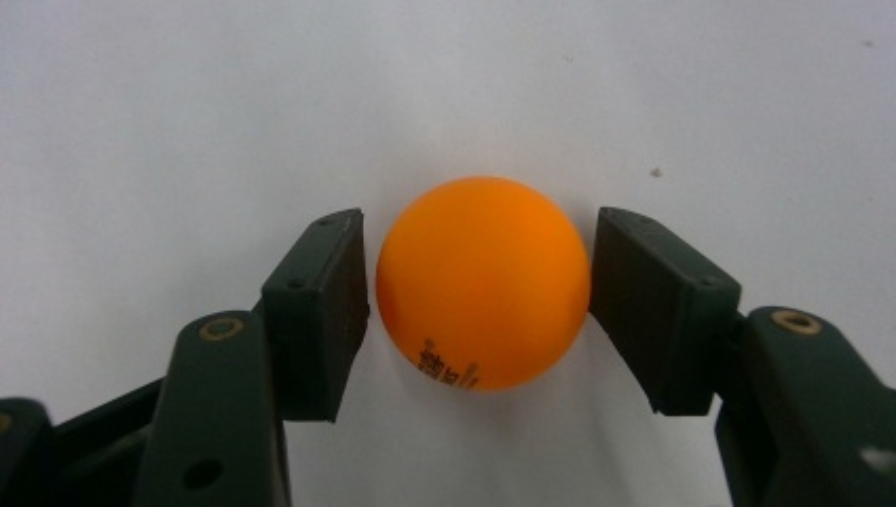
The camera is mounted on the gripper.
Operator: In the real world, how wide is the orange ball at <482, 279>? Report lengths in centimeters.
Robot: 3.6 cm
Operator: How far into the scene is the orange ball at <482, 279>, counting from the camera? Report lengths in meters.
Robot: 0.074 m
